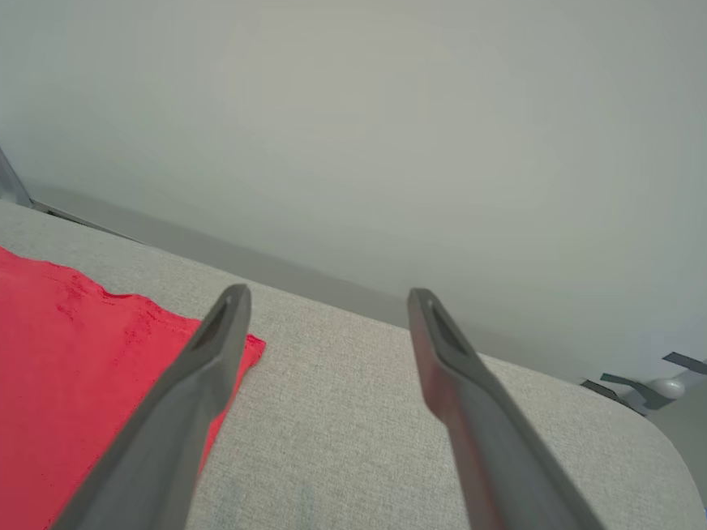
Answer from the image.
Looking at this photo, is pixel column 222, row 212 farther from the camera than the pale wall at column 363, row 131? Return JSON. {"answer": true}
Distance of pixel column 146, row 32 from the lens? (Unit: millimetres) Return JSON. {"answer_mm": 417}
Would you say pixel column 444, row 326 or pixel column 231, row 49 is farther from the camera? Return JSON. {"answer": "pixel column 231, row 49"}
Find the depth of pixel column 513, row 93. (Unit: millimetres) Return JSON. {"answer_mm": 353}
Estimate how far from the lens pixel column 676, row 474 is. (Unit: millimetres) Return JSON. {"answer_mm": 379}
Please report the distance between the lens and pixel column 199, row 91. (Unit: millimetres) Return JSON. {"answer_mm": 452}
